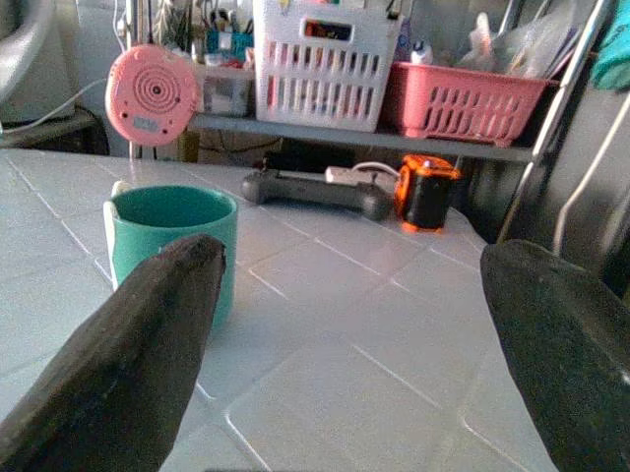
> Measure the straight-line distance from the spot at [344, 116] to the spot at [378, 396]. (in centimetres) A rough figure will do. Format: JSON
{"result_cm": 53}
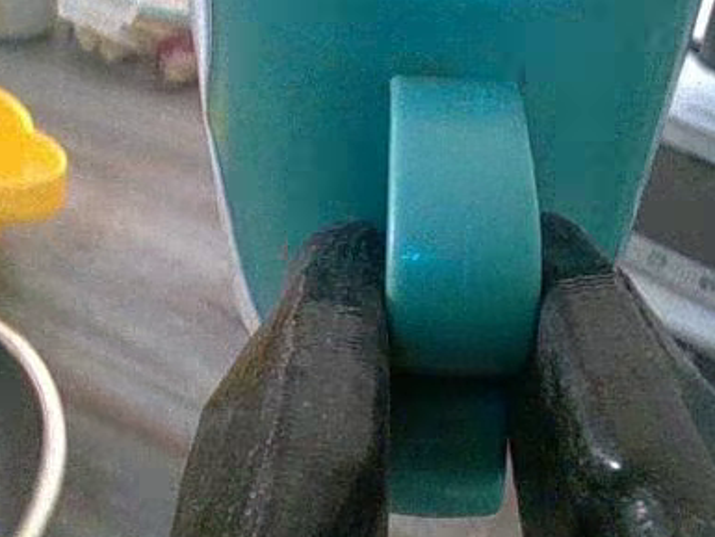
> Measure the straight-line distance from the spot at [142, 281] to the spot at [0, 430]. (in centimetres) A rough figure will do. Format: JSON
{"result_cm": 11}
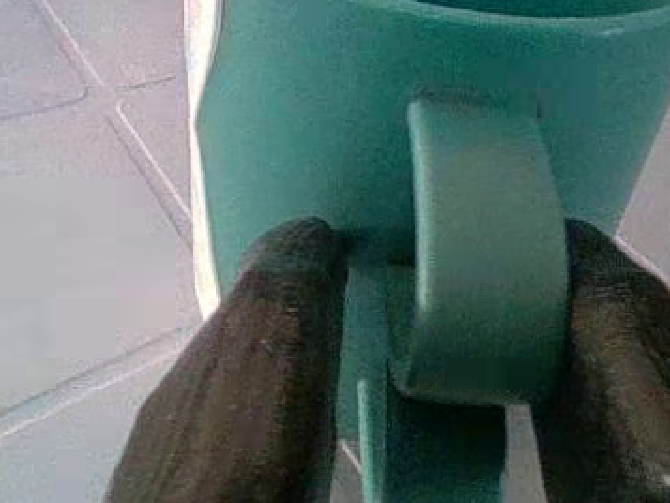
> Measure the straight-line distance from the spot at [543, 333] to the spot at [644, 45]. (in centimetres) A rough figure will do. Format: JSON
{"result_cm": 4}
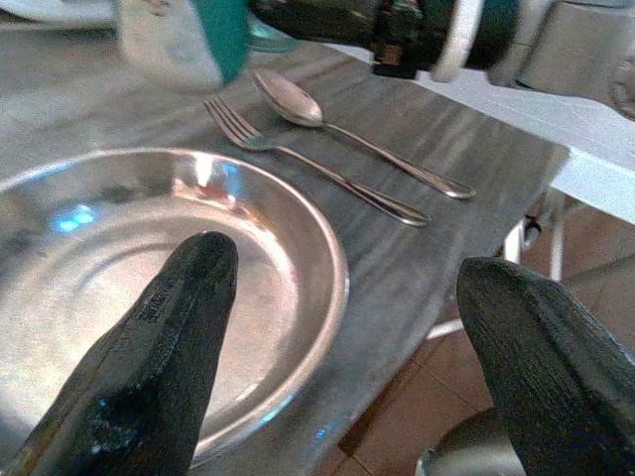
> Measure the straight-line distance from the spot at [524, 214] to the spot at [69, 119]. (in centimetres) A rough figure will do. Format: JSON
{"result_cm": 32}
